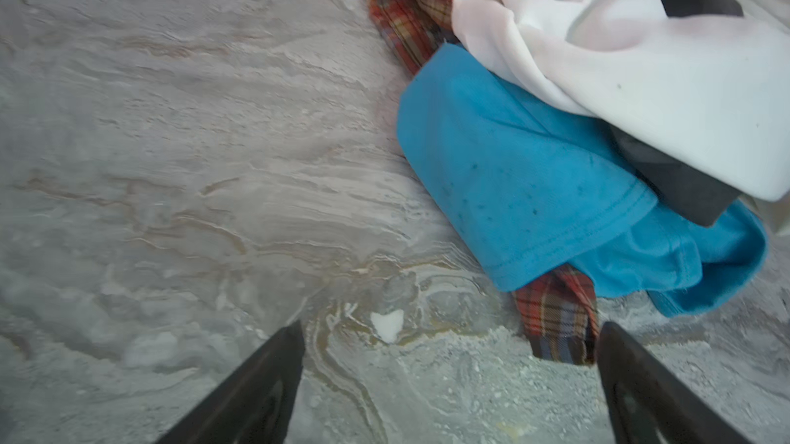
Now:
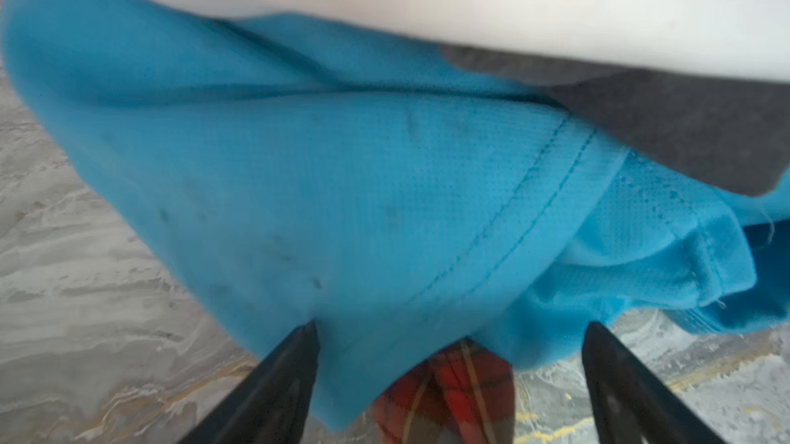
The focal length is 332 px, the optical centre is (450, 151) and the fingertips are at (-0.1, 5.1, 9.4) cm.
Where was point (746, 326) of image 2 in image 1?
[693, 310]
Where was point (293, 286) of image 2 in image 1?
[523, 211]
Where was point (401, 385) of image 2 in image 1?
[537, 282]
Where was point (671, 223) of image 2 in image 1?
[669, 239]
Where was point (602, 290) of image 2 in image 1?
[632, 268]
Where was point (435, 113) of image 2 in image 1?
[598, 160]
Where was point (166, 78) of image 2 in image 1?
[496, 115]
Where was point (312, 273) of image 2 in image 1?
[535, 207]
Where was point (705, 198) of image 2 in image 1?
[684, 232]
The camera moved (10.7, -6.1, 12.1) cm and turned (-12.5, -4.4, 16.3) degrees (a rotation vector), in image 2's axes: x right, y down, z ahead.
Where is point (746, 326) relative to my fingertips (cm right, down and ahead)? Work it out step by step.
Same point in image 1: (693, 310)
Lens distortion: small
Corrected for the turn = (693, 310) rotated by (12.5, 4.4, -16.3) degrees = (745, 160)
Disparity in y = 160 - 326 = -166 px
Pixels from centre = 160 - 151 = 9 px
Depth = (focal length * move down - pixels from centre * move ahead) / disparity = (332 * (-6.1) - 9 * 12.1) / (-166) = (-2025.2 - 108.9) / (-166) = -2134.1 / (-166) = 12.9 cm
Right of the camera ~ 11.5 cm
Down from the camera ~ 6.4 cm
From the fingertips = (right, down, depth) - fingertips = (11.5, 6.4, 12.9) - (-0.1, 5.1, 9.4) = (11.6, 1.3, 3.5) cm
Is that point where the fingertips would close? no
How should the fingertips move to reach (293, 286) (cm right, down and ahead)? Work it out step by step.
Same point in image 1: (523, 211)
Lens distortion: small
Corrected for the turn = (523, 211) rotated by (12.5, 4.4, -16.3) degrees = (553, 113)
Disparity in x = 553 - 293 = 260 px
Pixels from centre = 553 - 450 = 103 px
Depth = (focal length * move right - pixels from centre * move ahead) / disparity = (332 * 10.7 - 103 * 12.1) / 260 = (3552.4 - 1246.3) / 260 = 2306.1 / 260 = 8.9 cm
Right of the camera ~ -4.2 cm
Down from the camera ~ 3.4 cm
From the fingertips = (right, down, depth) - fingertips = (-4.2, 3.4, 8.9) - (-0.1, 5.1, 9.4) = (-4.1, -1.7, -0.5) cm
Is that point where the fingertips would close? maybe
